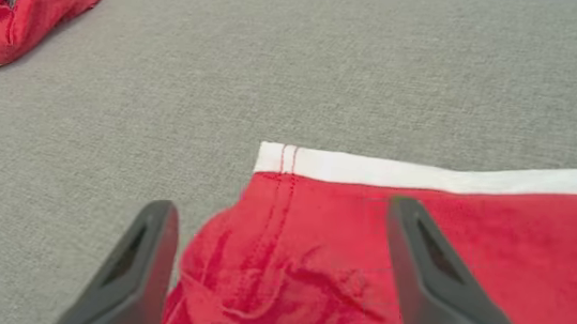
Let me know the depth of the surface at (184, 34). Give it in m. Just the number. 0.395
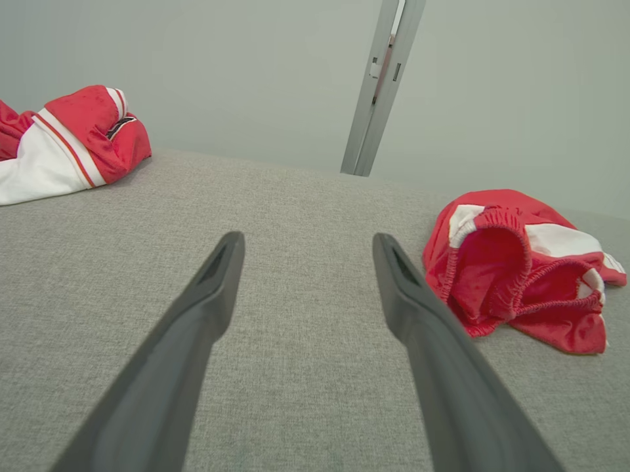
Let me know the depth of the surface at (346, 94). Give it in m. Just the number. 0.682
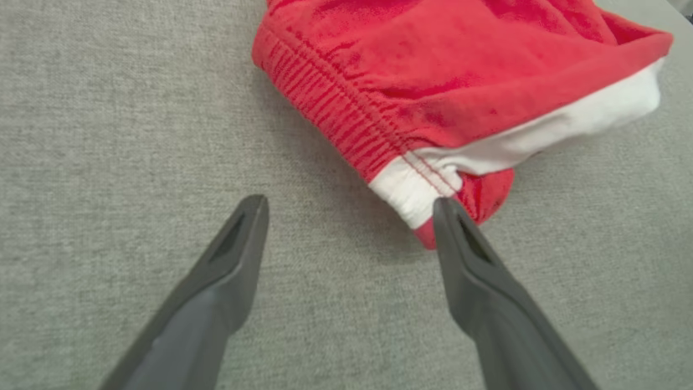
Let me know the depth of the surface at (62, 77). Give it in m. Just the number. 0.122
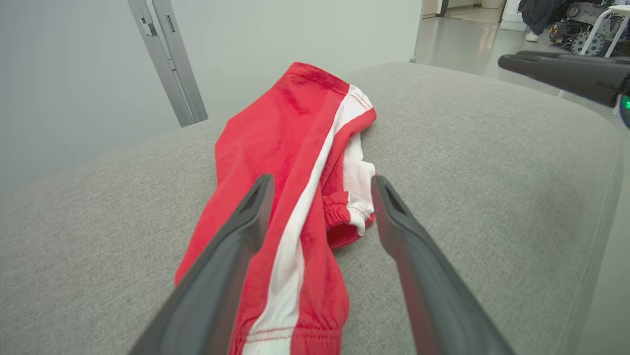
Let me know the depth of the surface at (567, 199). Give it in m. Just the number. 0.234
